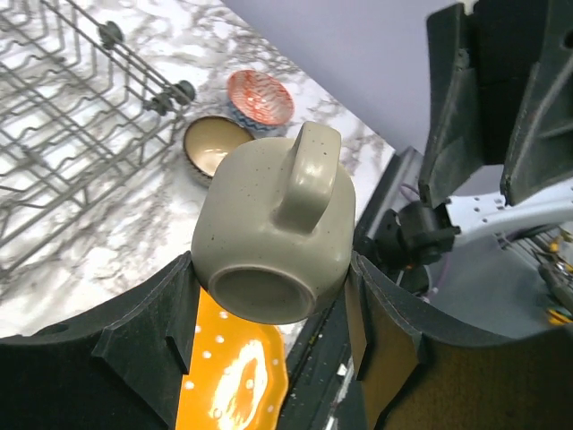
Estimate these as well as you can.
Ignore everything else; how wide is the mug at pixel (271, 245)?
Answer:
Approximately 5.6 centimeters.
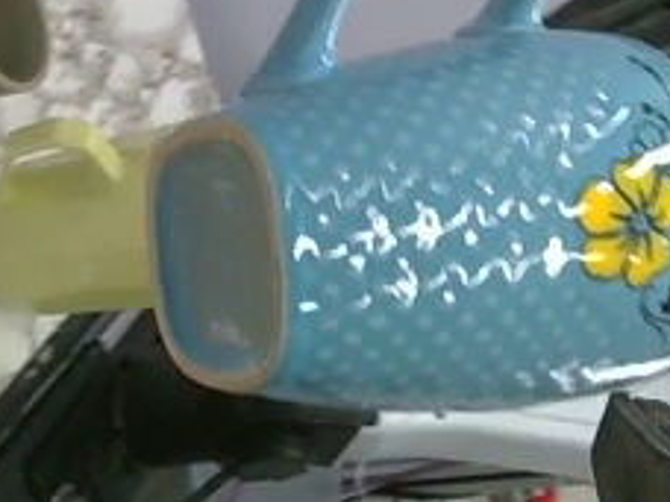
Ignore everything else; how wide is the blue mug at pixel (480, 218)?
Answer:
Approximately 11.2 centimeters.
